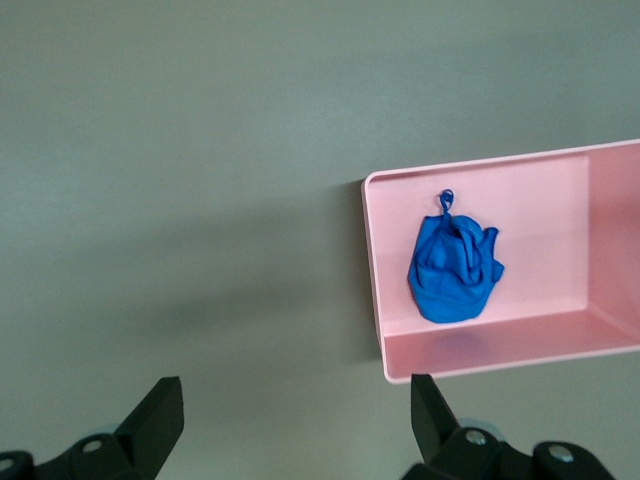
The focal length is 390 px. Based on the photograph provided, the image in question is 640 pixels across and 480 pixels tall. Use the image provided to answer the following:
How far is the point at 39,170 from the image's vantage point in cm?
47.5

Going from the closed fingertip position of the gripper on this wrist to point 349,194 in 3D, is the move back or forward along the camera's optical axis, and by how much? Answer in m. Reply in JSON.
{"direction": "forward", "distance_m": 0.329}

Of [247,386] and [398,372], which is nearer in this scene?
[398,372]

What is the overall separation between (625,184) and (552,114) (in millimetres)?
118

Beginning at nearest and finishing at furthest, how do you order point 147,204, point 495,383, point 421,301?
point 147,204 < point 421,301 < point 495,383

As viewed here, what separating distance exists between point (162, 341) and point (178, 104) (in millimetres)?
311

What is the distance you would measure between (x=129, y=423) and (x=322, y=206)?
0.396 metres

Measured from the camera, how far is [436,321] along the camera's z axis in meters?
0.526

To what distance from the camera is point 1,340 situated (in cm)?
51.7

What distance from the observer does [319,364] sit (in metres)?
0.538

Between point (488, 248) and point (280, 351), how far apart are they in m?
0.308

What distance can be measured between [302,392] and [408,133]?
379 mm

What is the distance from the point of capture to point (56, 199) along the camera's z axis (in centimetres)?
48.2

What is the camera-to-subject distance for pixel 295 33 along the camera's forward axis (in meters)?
0.453

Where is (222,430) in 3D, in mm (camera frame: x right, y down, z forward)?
(-144, 272, 554)

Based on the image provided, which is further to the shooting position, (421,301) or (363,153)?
(421,301)

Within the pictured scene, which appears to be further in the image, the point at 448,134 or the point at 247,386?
the point at 247,386

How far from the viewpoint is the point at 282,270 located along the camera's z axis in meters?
0.510

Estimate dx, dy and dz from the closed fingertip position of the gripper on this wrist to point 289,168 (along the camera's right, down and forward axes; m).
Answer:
(-0.030, -0.151, 0.320)

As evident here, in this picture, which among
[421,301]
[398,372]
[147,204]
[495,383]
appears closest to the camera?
[398,372]

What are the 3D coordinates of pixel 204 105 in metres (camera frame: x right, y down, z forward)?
(-0.143, -0.164, 0.466)

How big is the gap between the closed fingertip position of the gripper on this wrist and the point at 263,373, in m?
0.401

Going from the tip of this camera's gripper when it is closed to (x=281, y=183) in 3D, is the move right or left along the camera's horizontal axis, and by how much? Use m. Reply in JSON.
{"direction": "left", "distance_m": 0.041}

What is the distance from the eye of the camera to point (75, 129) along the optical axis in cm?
46.6

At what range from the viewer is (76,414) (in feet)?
1.778

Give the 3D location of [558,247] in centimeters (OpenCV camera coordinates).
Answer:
(31.8, 0.8, 51.7)

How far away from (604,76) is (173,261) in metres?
0.589
